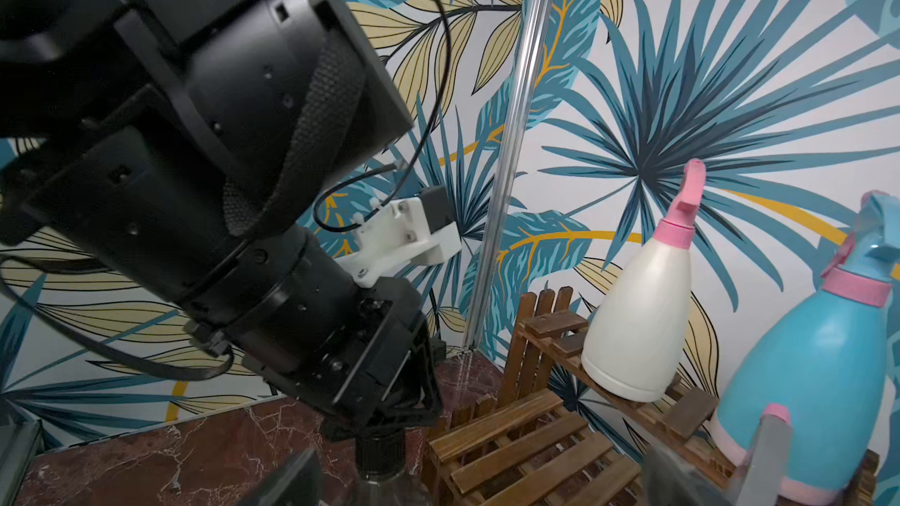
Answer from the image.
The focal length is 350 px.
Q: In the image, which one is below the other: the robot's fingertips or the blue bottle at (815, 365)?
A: the robot's fingertips
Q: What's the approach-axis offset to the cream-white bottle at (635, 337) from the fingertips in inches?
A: 7.4 inches
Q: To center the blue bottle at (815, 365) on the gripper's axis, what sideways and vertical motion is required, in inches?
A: 8.8 inches to the right, then 2.8 inches down
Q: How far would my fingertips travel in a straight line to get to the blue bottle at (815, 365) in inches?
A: 10.4 inches
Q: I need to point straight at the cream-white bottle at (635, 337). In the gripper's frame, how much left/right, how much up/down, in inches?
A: 5.2 inches to the right, then 3.8 inches down
